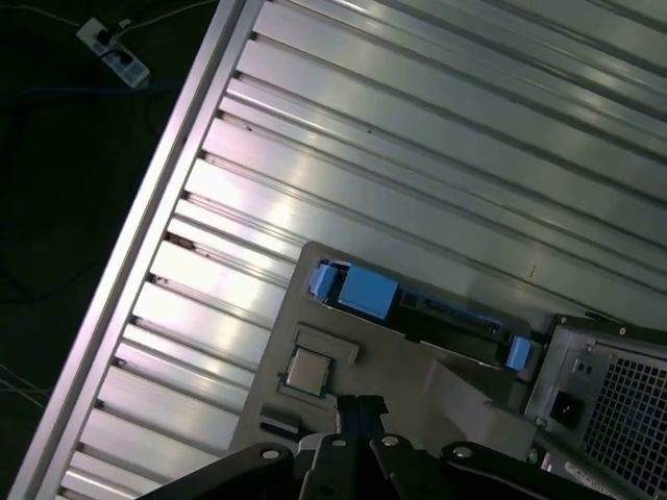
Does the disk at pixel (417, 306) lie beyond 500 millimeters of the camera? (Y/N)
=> N.
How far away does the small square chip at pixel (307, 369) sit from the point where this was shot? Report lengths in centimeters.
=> 35.1 centimeters.
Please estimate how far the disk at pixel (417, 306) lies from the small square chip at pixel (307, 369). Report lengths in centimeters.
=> 16.4 centimeters.
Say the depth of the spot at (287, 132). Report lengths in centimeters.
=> 37.8 centimeters.
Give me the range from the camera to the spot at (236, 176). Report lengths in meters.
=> 0.374 meters.
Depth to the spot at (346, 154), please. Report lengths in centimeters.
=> 37.9 centimeters.
